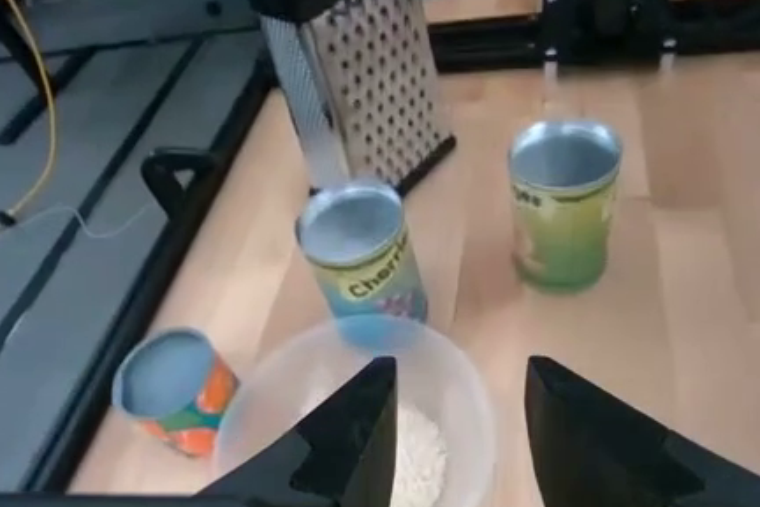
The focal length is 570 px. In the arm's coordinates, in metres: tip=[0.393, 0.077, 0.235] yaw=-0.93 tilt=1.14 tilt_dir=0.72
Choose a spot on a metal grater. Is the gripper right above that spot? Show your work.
Metal grater: at (358, 62)
Where the gripper would land: below the picture
Error right in the picture ≈ -0.060 m
Error up in the picture ≈ 0.329 m
Picture right, in the arm's axes = (cos(yaw), sin(yaw)) = (cos(-0.93), sin(-0.93)) = (0.598, -0.802)
Picture up, in the arm's axes = (-sin(yaw), cos(yaw)) = (0.802, 0.598)
Move = error right × picture right + error up × picture up = -0.060 × (0.598, -0.802) + 0.329 × (0.802, 0.598) = (0.228, 0.245) m
Target = tip + move = (0.393, 0.077) + (0.228, 0.245) = (0.621, 0.322) m
Distance to move = √(0.228² + 0.245²) = 0.335 m
Lined up (within 0.02 m)? 0.335 ≥ 0.02, so no
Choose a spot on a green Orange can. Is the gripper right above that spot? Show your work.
Green Orange can: at (563, 201)
Where the gripper would land: below the picture
Error right in the picture ≈ 0.059 m
Error up in the picture ≈ 0.202 m
Picture right, in the arm's axes = (cos(yaw), sin(yaw)) = (cos(-0.93), sin(-0.93)) = (0.598, -0.802)
Picture up, in the arm's axes = (-sin(yaw), cos(yaw)) = (0.802, 0.598)
Move = error right × picture right + error up × picture up = 0.059 × (0.598, -0.802) + 0.202 × (0.802, 0.598) = (0.197, 0.073) m
Target = tip + move = (0.393, 0.077) + (0.197, 0.073) = (0.590, 0.150) m
Distance to move = √(0.197² + 0.073²) = 0.210 m
Lined up (within 0.02 m)? 0.210 ≥ 0.02, so no
